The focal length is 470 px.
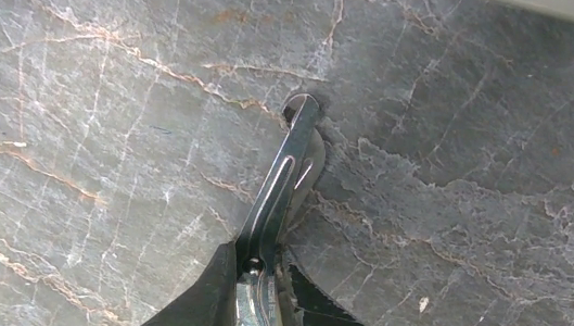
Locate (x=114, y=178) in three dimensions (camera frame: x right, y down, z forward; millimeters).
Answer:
(-55, 5, 148)

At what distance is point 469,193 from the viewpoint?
147 mm

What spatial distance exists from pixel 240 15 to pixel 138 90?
0.04 meters

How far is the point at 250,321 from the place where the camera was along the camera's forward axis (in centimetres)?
15.3

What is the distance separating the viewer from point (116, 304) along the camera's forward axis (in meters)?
0.16

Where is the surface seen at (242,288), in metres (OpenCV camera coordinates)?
(-0.015, 0.041, 0.151)

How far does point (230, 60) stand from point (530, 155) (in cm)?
9.3

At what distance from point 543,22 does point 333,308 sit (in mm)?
100

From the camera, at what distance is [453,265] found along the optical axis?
0.15 metres

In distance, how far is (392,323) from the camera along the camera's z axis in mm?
159

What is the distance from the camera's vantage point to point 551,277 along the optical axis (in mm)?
153

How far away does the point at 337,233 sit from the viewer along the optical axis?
0.495 feet

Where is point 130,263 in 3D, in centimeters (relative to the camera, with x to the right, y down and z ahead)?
(-5.3, 3.4, 15.5)

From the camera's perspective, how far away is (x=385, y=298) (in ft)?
0.51

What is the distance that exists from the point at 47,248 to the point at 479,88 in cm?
14.7

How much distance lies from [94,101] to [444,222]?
0.12 m

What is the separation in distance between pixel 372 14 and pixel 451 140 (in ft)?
0.14

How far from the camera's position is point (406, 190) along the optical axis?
147 mm
